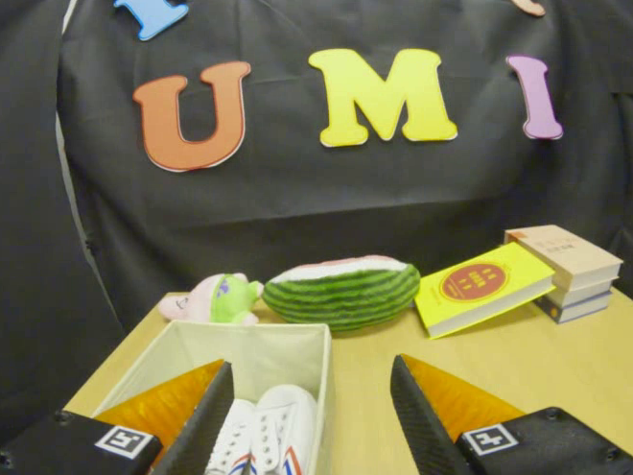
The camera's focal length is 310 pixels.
[request] Judging from the image, how far is the yellow book at x=481, y=287 from the small plush toy at x=215, y=296? Tell me briefly.
[reply] The distance is about 50.6 centimeters.
[request] From point x=280, y=255, how far is the watermelon-shaped cushion at x=344, y=290? Tell me briefly.
[reply] My estimate is 32.1 centimeters.
[request] In this image, is the watermelon-shaped cushion at x=344, y=290 over 25 centimeters away from the camera? Answer yes or no.
[reply] yes
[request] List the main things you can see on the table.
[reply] Box with white shoes, plush toy, watermelon cushion, books
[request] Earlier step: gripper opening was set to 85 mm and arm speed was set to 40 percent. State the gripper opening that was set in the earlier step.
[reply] 85 mm
[request] Between point x=522, y=262 and the table at x=550, y=371, what's the distance? Tell me briefly.
[reply] Best guess: 27.3 centimeters.
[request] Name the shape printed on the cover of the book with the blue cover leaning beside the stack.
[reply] The leaning book's cover is yellow, not blue, and it has a red oval on it.
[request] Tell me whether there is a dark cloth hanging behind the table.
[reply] Yes, there is.
